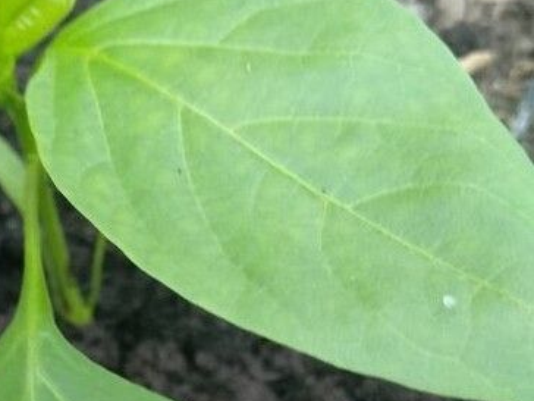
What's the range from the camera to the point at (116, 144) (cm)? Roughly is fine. 24 cm
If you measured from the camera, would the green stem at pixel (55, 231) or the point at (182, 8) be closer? The point at (182, 8)
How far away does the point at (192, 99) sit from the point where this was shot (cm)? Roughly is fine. 24 cm
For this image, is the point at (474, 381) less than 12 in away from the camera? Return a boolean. True
